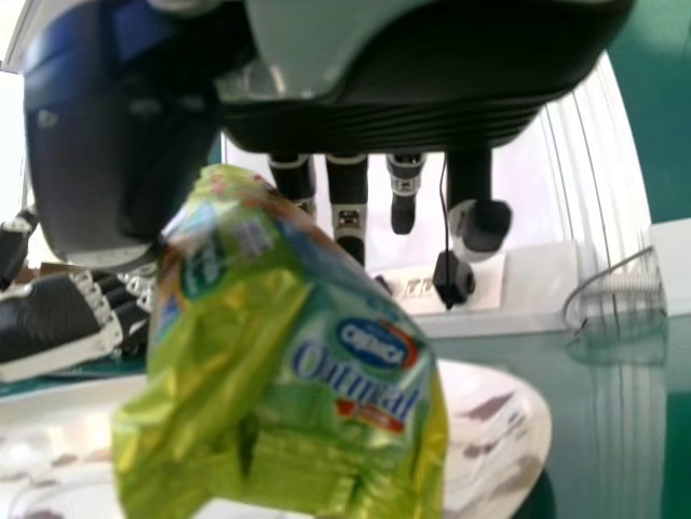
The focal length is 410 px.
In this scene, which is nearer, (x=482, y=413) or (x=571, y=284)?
(x=482, y=413)

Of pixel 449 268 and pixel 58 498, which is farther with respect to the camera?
pixel 449 268

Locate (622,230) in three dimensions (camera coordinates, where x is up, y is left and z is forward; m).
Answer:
(0.037, -0.317, 0.452)

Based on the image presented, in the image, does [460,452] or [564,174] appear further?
[564,174]

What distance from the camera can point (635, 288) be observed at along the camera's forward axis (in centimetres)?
41.2

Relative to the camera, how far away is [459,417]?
16.5 cm

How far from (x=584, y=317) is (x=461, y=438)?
1.246 feet

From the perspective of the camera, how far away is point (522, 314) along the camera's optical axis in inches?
16.72

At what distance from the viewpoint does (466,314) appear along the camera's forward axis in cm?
46.1

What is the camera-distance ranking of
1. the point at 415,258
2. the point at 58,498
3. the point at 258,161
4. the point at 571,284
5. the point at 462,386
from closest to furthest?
the point at 58,498 < the point at 462,386 < the point at 571,284 < the point at 415,258 < the point at 258,161

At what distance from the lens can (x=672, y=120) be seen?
0.404 metres

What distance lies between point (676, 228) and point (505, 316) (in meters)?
0.230

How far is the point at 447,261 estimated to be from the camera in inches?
17.97

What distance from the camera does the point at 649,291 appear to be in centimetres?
40.6

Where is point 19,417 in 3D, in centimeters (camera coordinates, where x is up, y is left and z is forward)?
(-9.3, 20.5, 17.4)

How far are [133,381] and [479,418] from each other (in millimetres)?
244

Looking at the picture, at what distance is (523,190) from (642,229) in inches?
6.55

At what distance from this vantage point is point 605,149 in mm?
462

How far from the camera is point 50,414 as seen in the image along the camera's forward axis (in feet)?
0.631

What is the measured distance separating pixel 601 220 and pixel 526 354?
24.0 centimetres

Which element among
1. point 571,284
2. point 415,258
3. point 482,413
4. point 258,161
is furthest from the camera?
point 258,161

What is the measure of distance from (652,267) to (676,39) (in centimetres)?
30.5

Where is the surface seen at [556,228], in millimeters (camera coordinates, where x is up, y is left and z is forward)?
(42, -246, 499)
